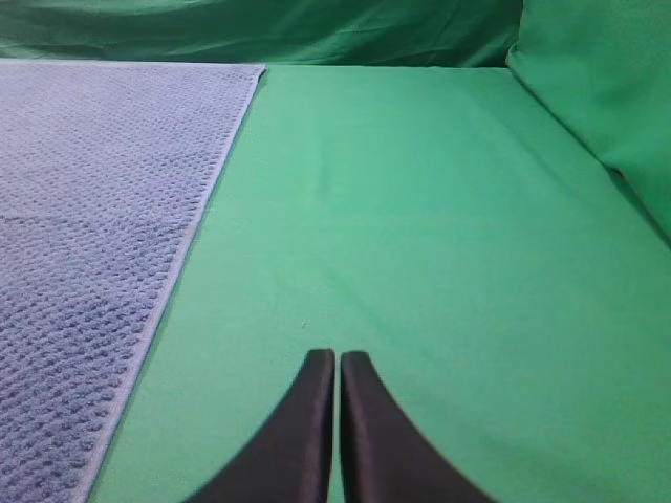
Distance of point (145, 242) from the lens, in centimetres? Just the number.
36.6
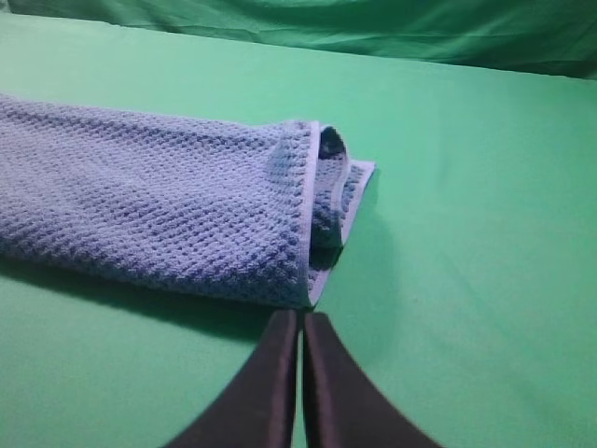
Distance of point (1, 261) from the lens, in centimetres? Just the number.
32.7
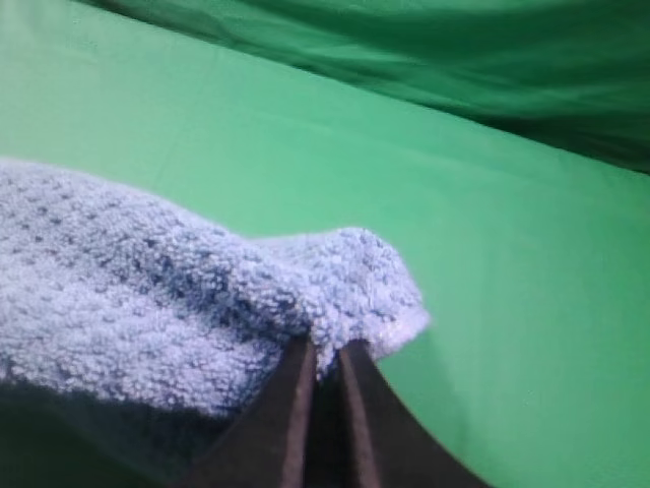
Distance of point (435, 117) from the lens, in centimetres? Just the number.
49.2
